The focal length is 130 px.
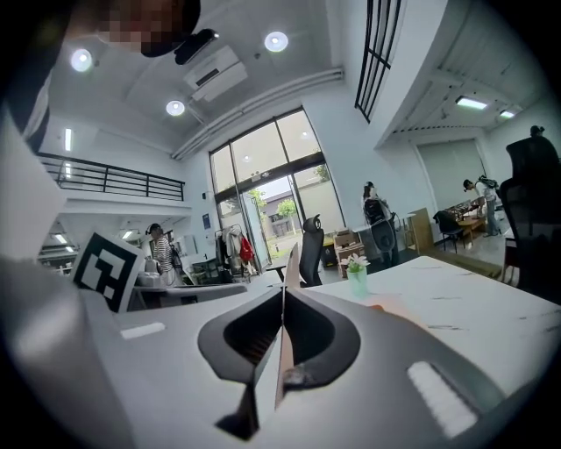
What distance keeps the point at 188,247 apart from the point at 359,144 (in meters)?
5.343

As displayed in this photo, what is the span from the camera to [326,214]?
2961 mm

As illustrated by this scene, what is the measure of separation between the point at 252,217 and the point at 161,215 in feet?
8.741

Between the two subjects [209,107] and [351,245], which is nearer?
[351,245]

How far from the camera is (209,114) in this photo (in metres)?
3.264

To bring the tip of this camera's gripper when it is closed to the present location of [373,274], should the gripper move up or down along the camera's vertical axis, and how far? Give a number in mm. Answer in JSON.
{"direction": "down", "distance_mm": 185}

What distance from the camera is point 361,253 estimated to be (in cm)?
190.5

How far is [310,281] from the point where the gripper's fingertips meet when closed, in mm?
1112

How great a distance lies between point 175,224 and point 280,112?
5051mm

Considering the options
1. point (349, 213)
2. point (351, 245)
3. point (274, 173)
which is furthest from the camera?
point (274, 173)

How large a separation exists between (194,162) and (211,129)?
1.279 metres

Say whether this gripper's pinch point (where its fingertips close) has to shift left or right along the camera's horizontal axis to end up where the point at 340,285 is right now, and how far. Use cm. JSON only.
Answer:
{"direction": "right", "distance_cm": 26.1}

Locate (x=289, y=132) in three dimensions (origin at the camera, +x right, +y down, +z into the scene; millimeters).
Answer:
(178, -2402, 3141)

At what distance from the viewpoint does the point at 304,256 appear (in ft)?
4.487

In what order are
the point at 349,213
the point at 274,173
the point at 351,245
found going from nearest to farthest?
1. the point at 351,245
2. the point at 349,213
3. the point at 274,173

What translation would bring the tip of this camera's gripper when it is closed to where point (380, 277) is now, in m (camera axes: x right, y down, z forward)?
(0.423, 0.181, 0.358)

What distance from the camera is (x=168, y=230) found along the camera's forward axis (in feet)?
13.877

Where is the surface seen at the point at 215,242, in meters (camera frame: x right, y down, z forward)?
(-1.905, 0.557, 3.458)

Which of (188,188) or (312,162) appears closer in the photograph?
(312,162)

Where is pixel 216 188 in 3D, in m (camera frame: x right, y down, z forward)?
(-2.061, -1.051, 3.813)

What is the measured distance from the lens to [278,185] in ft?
11.301

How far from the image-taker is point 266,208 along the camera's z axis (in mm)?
3747

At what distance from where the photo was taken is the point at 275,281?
2.654 meters

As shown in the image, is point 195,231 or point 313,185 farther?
point 195,231

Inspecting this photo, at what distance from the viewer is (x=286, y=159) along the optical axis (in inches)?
125.14

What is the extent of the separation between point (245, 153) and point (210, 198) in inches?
66.81

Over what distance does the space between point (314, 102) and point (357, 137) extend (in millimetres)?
1496
